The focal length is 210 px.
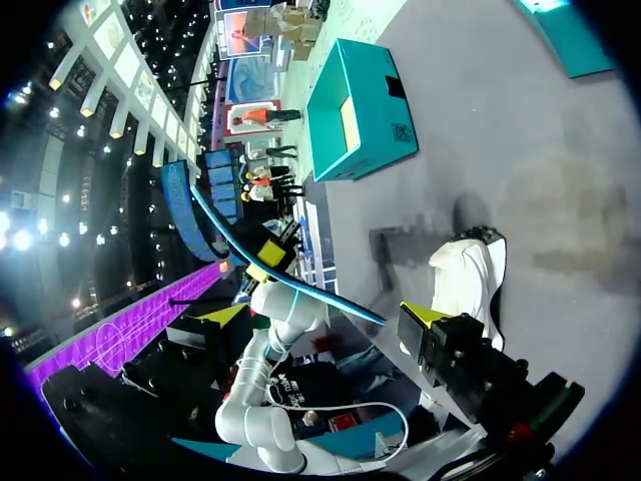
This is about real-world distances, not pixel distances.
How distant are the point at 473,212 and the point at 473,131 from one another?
134 millimetres

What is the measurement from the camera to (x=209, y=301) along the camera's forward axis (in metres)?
6.67

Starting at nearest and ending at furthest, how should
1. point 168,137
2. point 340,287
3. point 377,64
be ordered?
point 377,64 → point 340,287 → point 168,137

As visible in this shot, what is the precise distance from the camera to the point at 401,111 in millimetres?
379

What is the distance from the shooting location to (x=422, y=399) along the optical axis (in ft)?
2.31

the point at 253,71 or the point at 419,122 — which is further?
the point at 253,71

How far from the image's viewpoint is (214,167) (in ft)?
23.27

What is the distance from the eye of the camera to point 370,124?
35.8 cm

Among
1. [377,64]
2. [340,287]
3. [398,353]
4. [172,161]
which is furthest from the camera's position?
[172,161]

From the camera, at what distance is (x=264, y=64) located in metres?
5.82

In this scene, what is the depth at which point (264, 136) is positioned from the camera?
7316 millimetres

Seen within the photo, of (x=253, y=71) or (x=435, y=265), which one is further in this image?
(x=253, y=71)

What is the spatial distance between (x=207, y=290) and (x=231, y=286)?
1054 millimetres

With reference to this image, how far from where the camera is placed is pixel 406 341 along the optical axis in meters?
0.10

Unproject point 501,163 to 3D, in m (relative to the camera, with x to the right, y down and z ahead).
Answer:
(0.255, -0.097, 0.218)

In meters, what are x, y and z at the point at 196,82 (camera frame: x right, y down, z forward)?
(-5.250, -6.052, 5.915)

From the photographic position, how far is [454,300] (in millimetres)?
256

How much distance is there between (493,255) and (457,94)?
0.27 meters

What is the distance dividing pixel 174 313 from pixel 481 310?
892.4 centimetres

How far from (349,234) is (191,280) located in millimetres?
8498

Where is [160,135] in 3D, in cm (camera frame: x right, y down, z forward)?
(-573.7, -331.2, 520.8)

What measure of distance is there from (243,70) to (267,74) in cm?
98.1

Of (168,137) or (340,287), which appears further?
(168,137)
